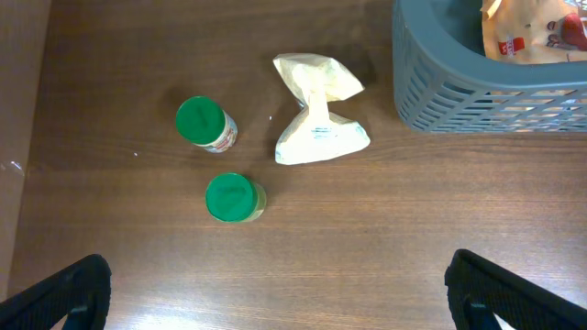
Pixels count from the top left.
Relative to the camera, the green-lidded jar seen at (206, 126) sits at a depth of 0.415 meters.
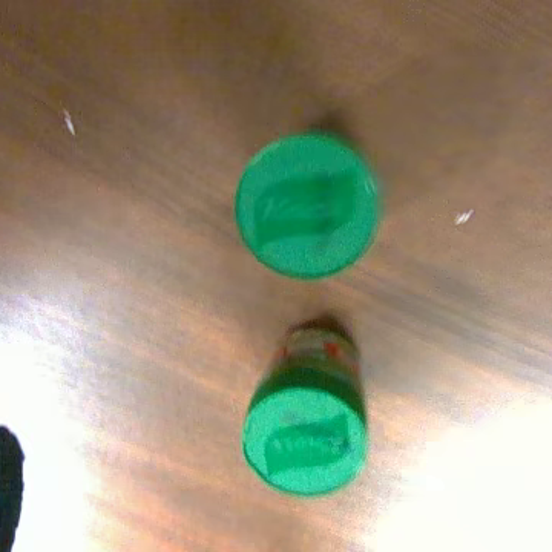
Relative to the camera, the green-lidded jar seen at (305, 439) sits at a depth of 0.254 meters.
